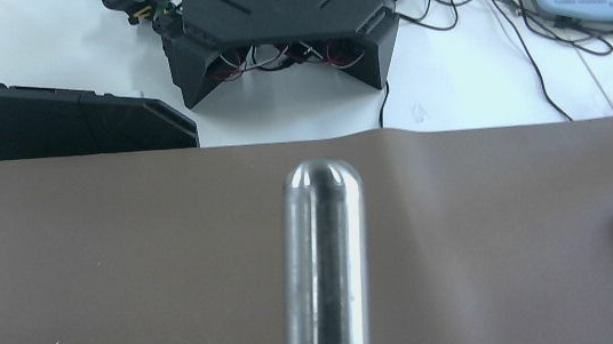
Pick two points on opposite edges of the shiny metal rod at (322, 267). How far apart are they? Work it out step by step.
Physical span ≈ 2.0 cm
Edges: (286, 268), (364, 266)
Span in the image = √((364 - 286)² + (268 - 266)²) = 78 px
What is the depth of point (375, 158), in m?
0.519
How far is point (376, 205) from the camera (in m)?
0.491
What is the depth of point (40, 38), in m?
0.769
